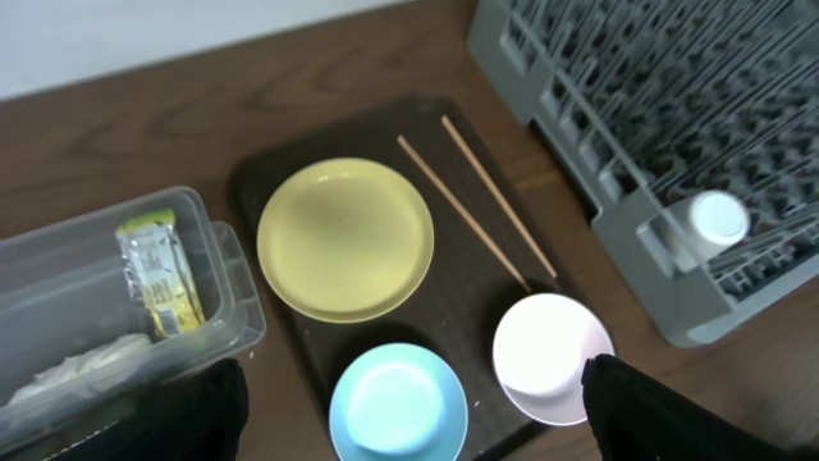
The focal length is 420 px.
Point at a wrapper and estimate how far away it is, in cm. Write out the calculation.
Location: (158, 272)
Edge pixels: (129, 284), (190, 266)
Size in pixels = √((190 - 129)² + (284 - 266)²) = 64 px
Actual size ≈ 5.6 cm
Distance = focal length · actual size / size in pixels = 420 · 5.6 / 64 = 36.8 cm
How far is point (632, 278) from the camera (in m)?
0.463
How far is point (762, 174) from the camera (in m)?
0.524
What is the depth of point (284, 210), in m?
0.451
